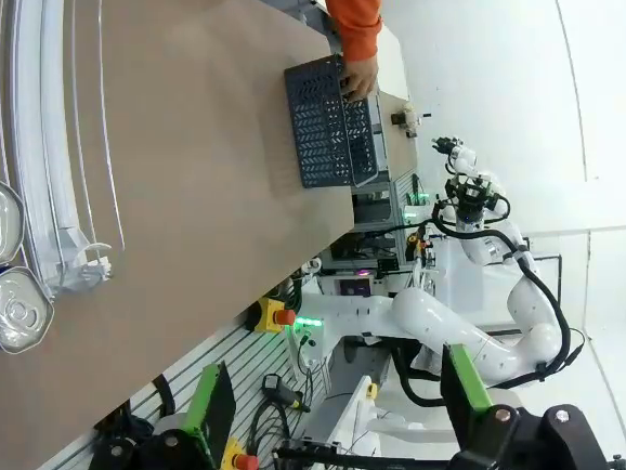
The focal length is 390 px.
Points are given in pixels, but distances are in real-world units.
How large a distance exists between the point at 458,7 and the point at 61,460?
4825 millimetres

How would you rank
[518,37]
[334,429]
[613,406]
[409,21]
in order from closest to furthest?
1. [334,429]
2. [613,406]
3. [518,37]
4. [409,21]

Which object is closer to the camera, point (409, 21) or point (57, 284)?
point (57, 284)

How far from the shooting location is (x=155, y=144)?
48.5 cm

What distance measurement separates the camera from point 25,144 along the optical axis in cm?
30.5

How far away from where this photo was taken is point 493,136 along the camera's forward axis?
382.7 cm

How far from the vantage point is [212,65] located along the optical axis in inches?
23.67

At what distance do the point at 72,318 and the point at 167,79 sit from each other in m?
0.345

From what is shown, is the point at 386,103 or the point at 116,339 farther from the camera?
the point at 386,103

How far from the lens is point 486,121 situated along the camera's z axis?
383.2 centimetres

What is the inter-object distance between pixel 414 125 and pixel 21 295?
291.9cm

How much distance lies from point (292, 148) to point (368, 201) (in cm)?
229.5

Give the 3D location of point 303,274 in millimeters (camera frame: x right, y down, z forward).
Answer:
(-27, 114, 1126)

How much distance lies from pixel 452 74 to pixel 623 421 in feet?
12.403

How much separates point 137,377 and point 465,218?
91.1 cm

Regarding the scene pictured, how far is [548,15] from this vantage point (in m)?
3.275

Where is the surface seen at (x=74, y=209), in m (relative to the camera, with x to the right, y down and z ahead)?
(-0.254, -0.030, 0.365)

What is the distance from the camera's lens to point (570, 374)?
2949 millimetres

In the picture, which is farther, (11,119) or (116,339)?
(116,339)

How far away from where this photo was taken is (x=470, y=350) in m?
0.833

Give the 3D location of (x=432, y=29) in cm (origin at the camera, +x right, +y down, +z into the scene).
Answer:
(132.9, -234.4, 389.0)

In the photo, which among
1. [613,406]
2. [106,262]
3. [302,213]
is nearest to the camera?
[106,262]

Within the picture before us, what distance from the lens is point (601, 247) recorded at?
337.9 centimetres
